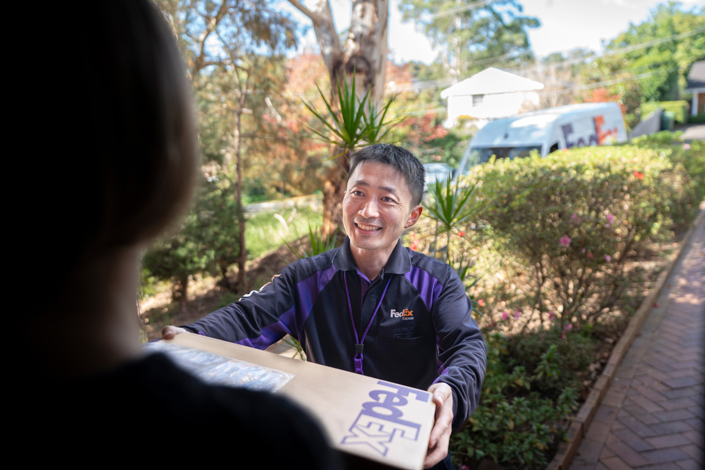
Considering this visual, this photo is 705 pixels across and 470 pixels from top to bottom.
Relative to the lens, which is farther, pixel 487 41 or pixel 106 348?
pixel 487 41

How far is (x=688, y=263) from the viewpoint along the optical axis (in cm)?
616

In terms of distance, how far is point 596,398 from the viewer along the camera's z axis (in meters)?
3.14

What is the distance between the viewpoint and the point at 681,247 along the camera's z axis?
670 centimetres

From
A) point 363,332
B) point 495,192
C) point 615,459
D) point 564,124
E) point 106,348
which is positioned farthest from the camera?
point 564,124

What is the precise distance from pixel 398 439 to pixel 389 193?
1066 mm

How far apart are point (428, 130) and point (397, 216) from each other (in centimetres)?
1436

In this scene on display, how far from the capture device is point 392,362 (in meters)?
1.70

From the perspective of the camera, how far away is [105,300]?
18.8 inches

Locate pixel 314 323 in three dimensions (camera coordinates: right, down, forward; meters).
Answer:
(-0.16, 0.37, 1.80)

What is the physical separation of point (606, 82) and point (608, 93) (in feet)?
5.52

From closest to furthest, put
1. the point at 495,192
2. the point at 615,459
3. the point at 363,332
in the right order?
1. the point at 363,332
2. the point at 615,459
3. the point at 495,192

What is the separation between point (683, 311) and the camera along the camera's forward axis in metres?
4.75

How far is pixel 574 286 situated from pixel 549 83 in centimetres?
1943

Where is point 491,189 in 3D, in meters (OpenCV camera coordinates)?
(1.32, -0.43, 4.07)

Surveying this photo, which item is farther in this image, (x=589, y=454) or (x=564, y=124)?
(x=564, y=124)

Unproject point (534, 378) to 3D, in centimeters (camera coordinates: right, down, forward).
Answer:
(133, 105, 311)

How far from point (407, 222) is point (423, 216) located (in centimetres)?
135

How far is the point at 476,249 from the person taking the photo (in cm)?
411

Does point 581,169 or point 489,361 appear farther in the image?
point 581,169

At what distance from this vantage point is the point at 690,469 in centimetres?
252

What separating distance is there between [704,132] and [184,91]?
37366 millimetres

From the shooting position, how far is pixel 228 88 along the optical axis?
8.65 metres
